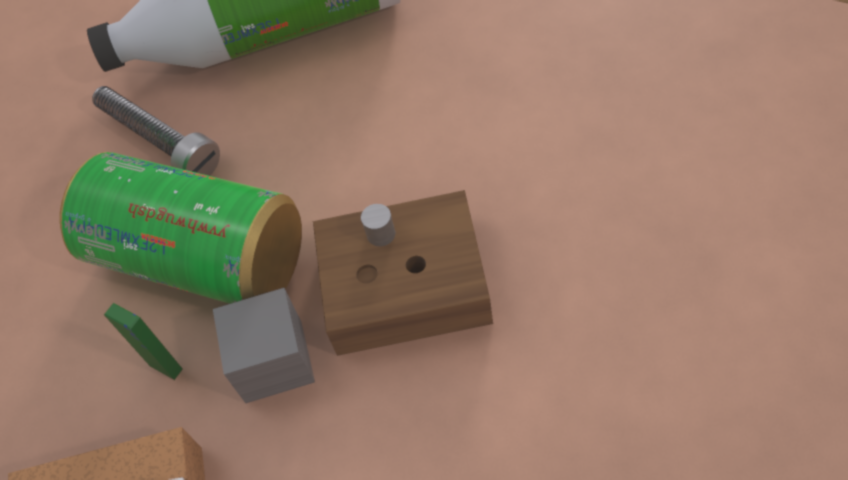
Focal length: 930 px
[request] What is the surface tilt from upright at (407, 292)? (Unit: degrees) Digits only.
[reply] 90
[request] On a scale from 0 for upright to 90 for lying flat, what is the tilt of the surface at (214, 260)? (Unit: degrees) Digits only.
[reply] 44
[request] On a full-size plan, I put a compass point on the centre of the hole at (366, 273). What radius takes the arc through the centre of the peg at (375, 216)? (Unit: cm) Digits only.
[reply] 2.6
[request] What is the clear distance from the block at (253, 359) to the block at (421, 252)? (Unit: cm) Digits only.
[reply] 1.5
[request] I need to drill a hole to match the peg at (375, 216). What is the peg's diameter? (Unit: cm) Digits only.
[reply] 1.6
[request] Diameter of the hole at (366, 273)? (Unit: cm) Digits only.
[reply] 1.2
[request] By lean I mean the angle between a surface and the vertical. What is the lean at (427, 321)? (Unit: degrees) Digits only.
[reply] 0
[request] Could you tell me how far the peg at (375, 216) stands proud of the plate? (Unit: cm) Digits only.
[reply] 1.8
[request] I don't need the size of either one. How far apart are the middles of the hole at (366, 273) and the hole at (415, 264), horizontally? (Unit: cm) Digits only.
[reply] 2.7
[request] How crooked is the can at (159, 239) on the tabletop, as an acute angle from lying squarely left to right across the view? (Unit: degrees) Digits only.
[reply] 20
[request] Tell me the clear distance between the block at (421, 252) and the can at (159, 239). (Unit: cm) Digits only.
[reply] 0.8
